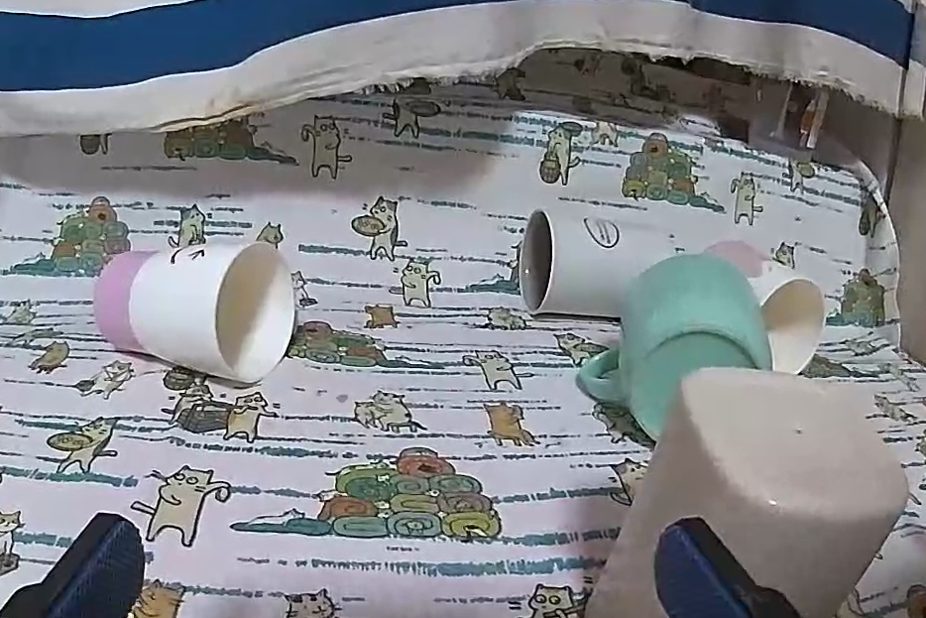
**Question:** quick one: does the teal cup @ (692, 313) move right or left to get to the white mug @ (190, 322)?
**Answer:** Left.

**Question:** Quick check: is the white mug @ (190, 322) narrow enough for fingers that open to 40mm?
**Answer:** No.

